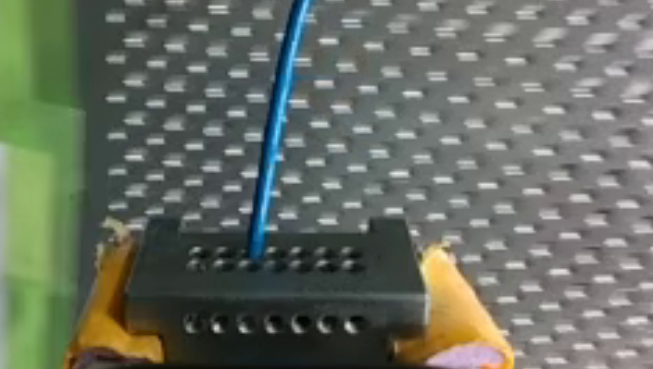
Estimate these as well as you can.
What's the as-the-crow-flies distance from point 29,201 to point 554,181? Measure in m. Roughly is fine. Digits only.
0.26
What's the depth to point 184,65? Measure in m. Roughly is fine. Digits only.
0.38
In this image, is point 31,62 over 0.7 m away from the camera? Return a boolean.
False
If I drew a straight line from point 104,131 to point 184,65, how long would it be? Measure in m. Roughly is fine. Digits only.
0.06
I need the actual distance from point 148,43 to point 31,62, not the on-screen one. Measure in m. Roughly is fine. Digits only.
0.06
how far away is point 29,201 from the camera in this shot
Measure in m. Roughly is fine. Digits only.
0.43
